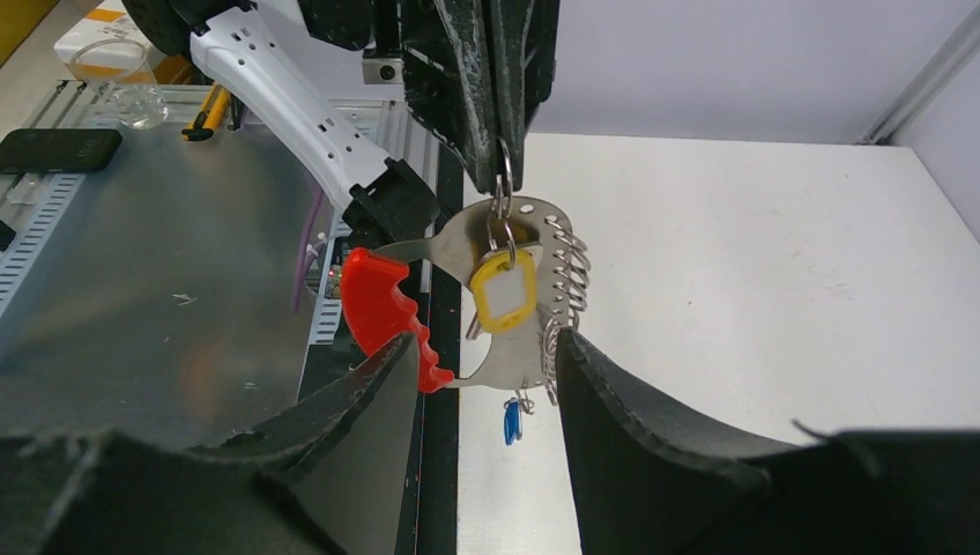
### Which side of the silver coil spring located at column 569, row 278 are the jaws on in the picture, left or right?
Left.

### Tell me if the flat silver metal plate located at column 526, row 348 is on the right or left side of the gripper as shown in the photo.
Right.

